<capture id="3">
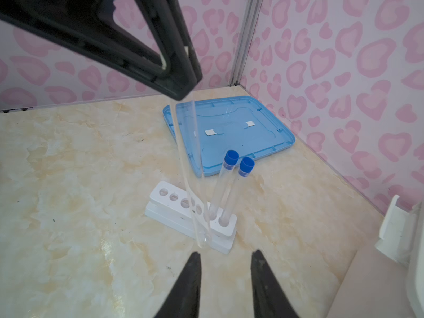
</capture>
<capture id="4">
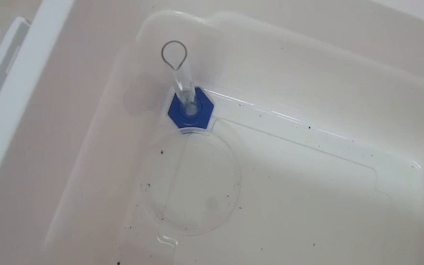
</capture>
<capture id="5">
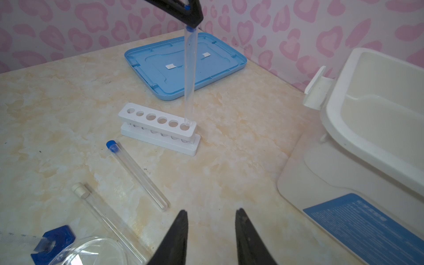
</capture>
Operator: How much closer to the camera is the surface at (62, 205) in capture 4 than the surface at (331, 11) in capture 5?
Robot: 17.0 cm
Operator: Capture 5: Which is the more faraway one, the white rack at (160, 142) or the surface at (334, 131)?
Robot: The white rack at (160, 142)
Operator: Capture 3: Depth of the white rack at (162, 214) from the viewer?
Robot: 30.8 cm
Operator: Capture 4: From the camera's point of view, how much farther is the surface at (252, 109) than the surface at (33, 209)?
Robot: 15.3 cm
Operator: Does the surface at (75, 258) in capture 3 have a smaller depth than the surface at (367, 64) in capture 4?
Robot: No
